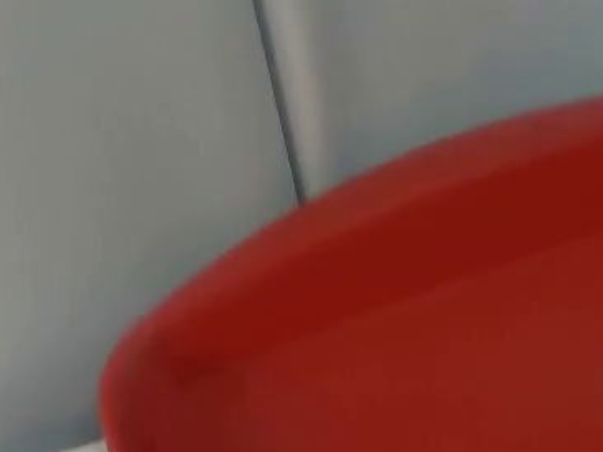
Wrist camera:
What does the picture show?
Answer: A close, blurry view of a smooth red object with a curved rim, in front of a grey surface with a dark seam.
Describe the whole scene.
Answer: A smooth red object with a curved rim fills the lower right of the view, very close to the camera and out of focus. Behind it is a plain grey surface crossed by a narrow dark line. A small pale patch shows at the bottom left.
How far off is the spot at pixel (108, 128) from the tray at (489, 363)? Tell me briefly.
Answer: 11.4 cm
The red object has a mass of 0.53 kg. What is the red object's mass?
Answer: The red object's mass is 0.53 kg.
